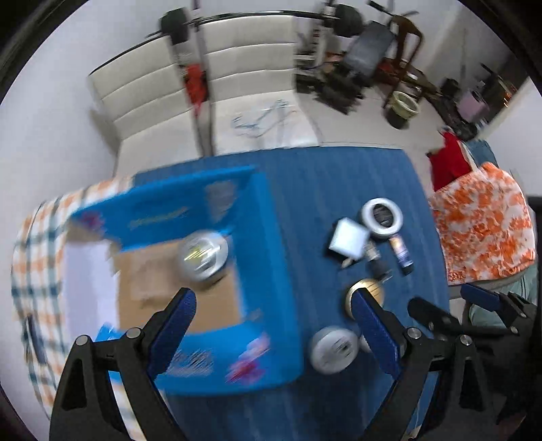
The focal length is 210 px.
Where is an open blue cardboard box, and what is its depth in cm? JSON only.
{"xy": [264, 258], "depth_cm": 23.5}
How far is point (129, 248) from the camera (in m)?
0.324
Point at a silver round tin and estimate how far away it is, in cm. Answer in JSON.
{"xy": [202, 255], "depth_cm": 27.1}
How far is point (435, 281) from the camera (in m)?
0.331
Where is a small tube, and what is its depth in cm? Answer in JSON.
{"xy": [401, 253], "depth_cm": 34.1}
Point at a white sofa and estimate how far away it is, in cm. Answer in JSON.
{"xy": [237, 68], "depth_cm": 70.2}
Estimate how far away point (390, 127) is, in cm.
140.2
